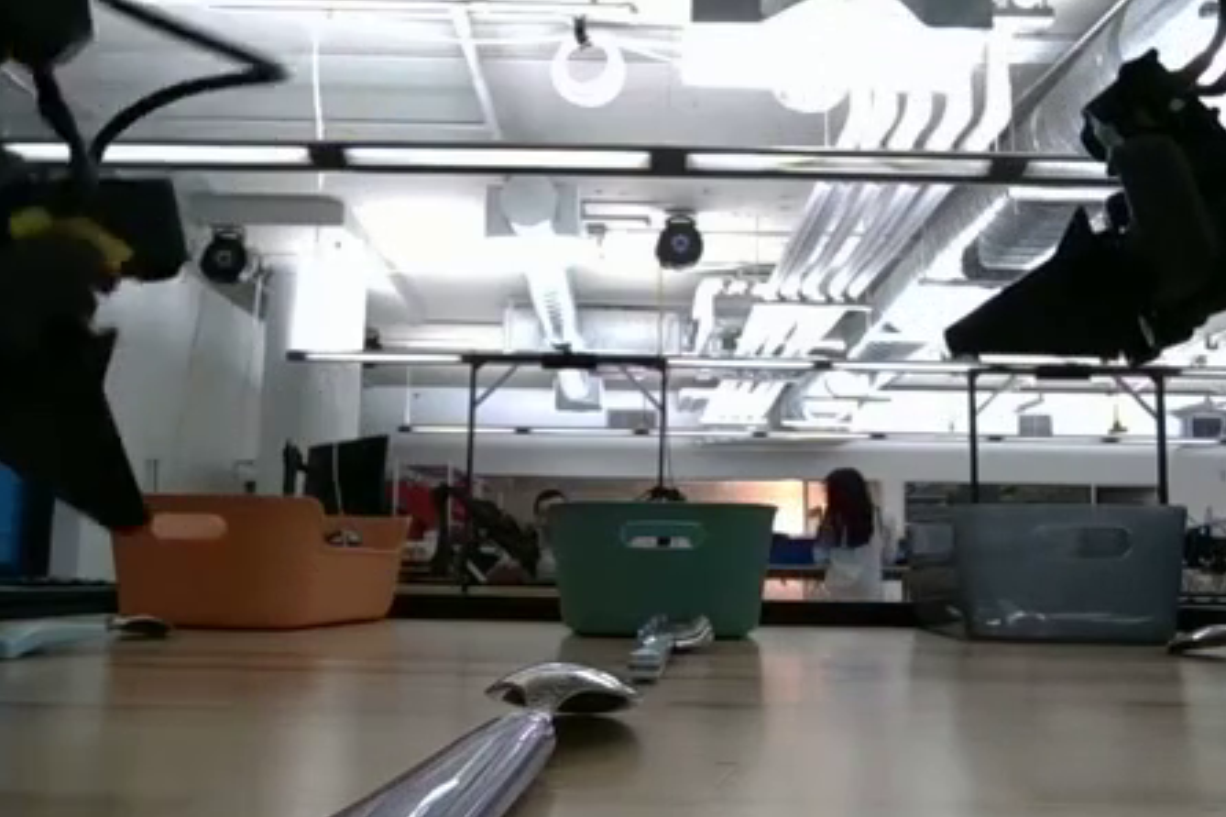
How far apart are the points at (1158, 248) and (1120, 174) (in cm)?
3.0
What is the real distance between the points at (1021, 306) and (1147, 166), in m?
0.095
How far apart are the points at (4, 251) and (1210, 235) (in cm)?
38.5
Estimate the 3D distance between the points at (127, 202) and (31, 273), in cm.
9.2
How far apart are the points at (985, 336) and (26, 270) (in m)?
0.376
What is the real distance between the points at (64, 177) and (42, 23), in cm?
5.9
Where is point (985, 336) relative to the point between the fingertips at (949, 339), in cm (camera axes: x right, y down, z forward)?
1.1, 0.1, -1.5
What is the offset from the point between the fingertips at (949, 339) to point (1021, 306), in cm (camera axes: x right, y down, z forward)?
2.3, -1.0, -2.7
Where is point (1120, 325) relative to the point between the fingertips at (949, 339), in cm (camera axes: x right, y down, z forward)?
4.7, 0.5, -6.3
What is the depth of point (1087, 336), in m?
0.385
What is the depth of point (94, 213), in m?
0.338
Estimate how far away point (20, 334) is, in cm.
30.5
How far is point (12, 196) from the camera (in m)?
0.321
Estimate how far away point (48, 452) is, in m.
0.327
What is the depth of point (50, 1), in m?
0.282
